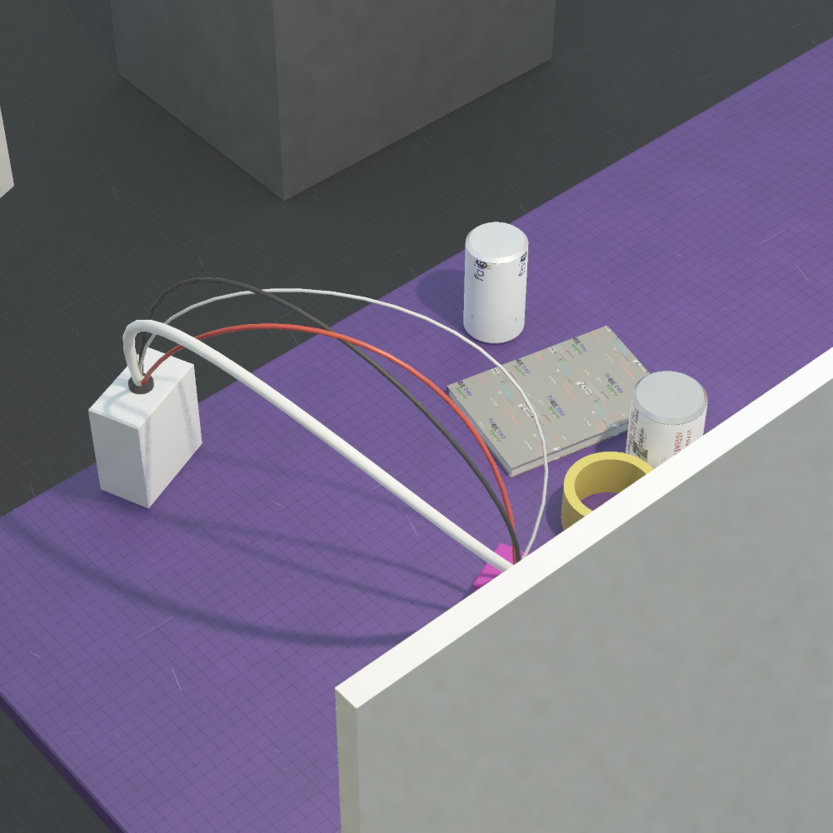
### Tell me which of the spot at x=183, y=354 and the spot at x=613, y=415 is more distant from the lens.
spot at x=183, y=354

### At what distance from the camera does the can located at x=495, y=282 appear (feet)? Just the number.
7.0

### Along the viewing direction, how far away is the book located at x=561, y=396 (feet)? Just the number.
7.0

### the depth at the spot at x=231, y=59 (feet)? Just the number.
10.7

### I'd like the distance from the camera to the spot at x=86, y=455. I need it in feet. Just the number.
9.7

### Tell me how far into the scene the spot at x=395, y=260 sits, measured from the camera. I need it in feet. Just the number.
10.7

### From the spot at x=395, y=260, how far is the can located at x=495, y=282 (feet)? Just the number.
3.7

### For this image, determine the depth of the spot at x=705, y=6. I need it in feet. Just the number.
12.3

